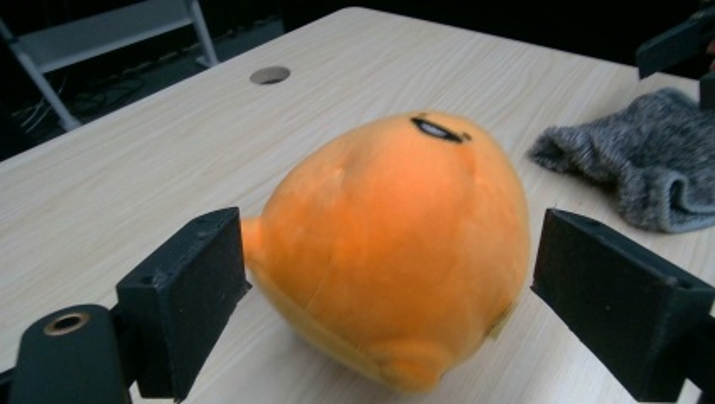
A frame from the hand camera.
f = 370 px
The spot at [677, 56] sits 0.256 meters from the camera.
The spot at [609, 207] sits 0.265 meters from the camera.
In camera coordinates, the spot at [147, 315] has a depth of 0.063 meters.
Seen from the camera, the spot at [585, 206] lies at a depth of 0.268 meters.
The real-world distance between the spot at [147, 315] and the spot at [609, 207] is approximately 0.299 meters.
